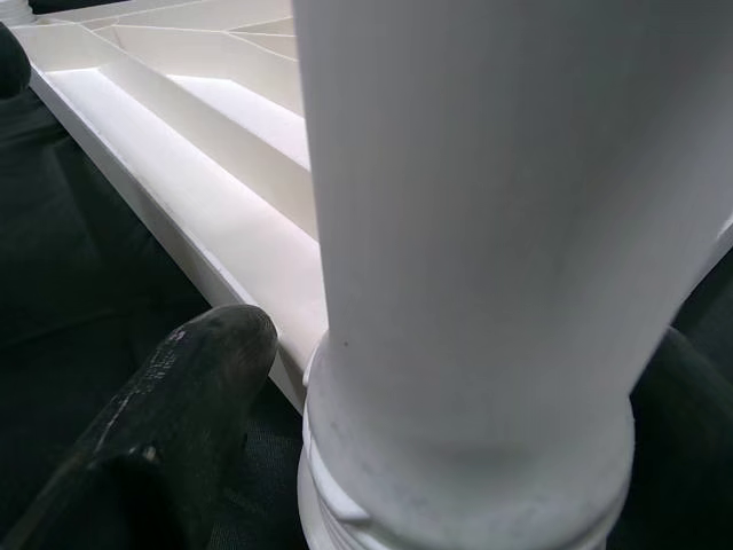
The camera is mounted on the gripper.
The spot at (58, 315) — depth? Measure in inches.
About 5.7 inches from the camera.

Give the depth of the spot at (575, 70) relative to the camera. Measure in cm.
Around 3.8 centimetres.

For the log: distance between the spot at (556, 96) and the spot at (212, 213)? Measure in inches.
roughly 6.0 inches

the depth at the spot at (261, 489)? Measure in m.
The depth is 0.097 metres.

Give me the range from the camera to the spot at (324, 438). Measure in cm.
That's 6.4 centimetres.

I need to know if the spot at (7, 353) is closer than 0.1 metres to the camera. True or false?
false

